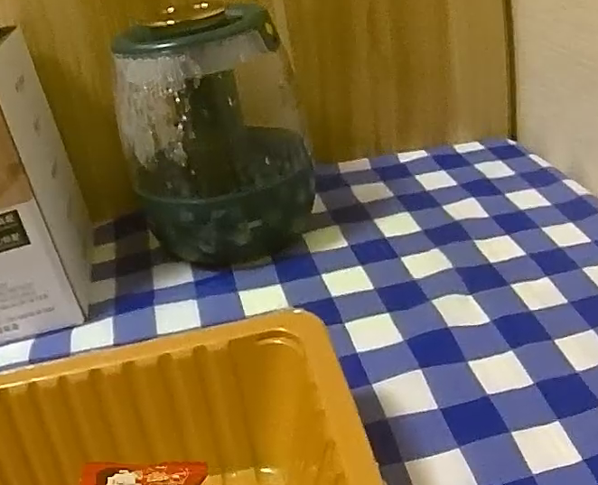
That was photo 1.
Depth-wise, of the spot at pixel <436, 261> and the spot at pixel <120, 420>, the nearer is the spot at pixel <120, 420>.
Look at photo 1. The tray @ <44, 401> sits 0.276 m from the camera.
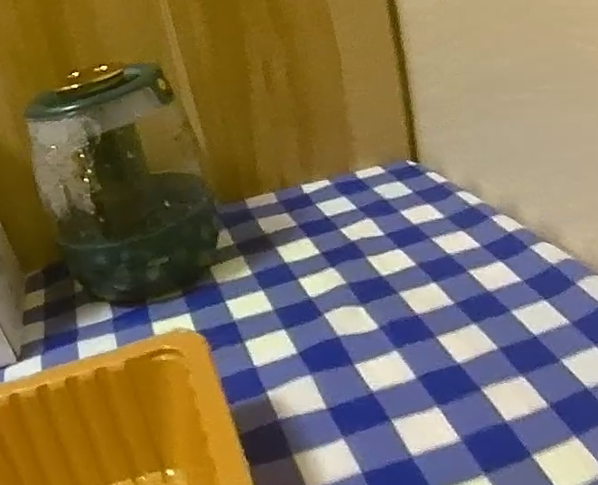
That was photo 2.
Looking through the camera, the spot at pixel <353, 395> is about 0.367 m away.
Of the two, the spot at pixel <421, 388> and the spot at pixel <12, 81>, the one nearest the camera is the spot at pixel <421, 388>.
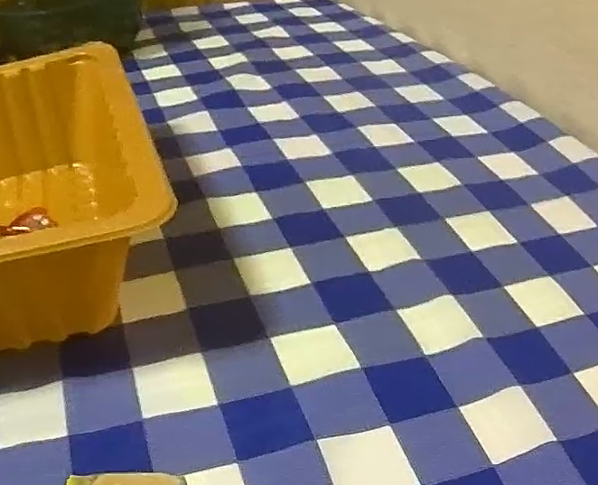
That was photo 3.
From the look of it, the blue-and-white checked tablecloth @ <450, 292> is 0.291 m from the camera.
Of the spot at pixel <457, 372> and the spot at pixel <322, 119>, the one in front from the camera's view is the spot at pixel <457, 372>.
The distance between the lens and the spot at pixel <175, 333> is 0.267 m.
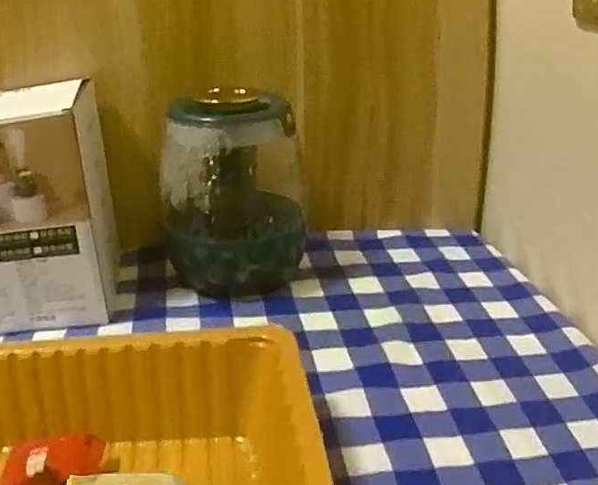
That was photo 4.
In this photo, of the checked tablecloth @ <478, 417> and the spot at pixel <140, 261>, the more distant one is the spot at pixel <140, 261>.
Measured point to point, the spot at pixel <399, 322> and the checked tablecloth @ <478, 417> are 0.129 m apart.
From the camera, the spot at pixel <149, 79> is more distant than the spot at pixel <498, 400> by 0.146 m.
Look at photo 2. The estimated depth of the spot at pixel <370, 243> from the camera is 0.522 m.
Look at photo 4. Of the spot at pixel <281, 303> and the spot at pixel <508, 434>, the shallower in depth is the spot at pixel <508, 434>.
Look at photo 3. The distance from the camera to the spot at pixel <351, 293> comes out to 0.288 m.
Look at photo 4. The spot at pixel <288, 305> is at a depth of 0.572 m.
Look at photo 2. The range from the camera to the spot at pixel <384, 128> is 0.647 m.
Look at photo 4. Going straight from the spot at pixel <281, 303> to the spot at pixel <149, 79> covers 0.239 m.
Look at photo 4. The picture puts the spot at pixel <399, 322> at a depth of 0.551 m.
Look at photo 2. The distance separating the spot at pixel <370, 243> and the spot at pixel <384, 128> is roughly 0.170 m.
